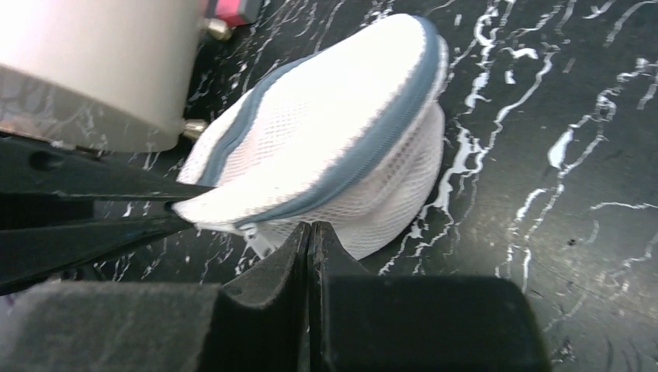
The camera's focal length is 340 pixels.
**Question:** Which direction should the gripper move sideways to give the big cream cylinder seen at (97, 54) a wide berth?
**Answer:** right

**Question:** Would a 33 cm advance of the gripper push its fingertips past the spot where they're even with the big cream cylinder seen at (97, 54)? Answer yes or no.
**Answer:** Yes

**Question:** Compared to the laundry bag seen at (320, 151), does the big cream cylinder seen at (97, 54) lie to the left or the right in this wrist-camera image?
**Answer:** left

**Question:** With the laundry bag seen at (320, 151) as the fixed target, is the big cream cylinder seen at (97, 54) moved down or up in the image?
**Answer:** down

